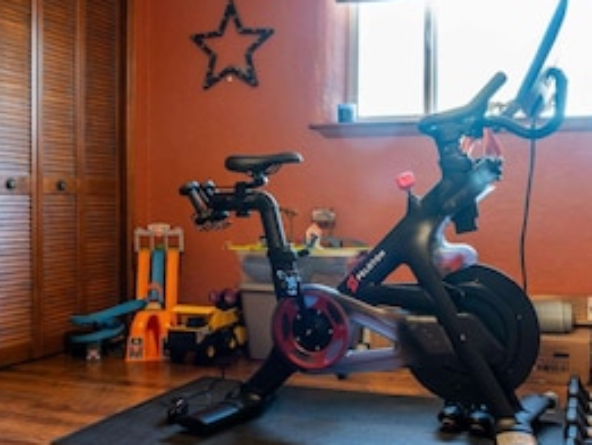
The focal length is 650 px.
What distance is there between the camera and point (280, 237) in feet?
7.47

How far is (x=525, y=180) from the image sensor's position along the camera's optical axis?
3100mm

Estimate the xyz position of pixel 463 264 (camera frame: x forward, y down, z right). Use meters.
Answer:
(2.12, 0.14, 0.56)

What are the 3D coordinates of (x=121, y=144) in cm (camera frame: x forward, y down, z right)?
(384, -45, -97)

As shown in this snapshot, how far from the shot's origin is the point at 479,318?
2.12m

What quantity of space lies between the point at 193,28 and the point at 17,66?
3.29 feet

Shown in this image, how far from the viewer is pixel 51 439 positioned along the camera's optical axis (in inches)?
88.4

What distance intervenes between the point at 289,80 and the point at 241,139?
428mm

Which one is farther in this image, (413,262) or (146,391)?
(146,391)

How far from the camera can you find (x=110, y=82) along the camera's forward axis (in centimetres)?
376

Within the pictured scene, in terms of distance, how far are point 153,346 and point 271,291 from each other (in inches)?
27.7

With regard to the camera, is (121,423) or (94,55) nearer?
(121,423)

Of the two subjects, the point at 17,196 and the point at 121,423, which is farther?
the point at 17,196

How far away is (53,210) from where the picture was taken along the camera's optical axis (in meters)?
3.44

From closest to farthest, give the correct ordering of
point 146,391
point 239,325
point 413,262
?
point 413,262 < point 146,391 < point 239,325

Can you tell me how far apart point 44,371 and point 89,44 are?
169 centimetres

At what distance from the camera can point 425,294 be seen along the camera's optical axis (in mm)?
2100

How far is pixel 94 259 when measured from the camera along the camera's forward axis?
3689mm

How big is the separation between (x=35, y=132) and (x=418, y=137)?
1.88 m

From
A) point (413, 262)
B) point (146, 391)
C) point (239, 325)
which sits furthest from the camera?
point (239, 325)

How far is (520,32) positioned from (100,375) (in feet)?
8.43

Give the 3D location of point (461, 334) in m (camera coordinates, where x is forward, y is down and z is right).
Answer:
(2.00, 0.35, 0.52)

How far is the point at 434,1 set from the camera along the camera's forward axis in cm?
333
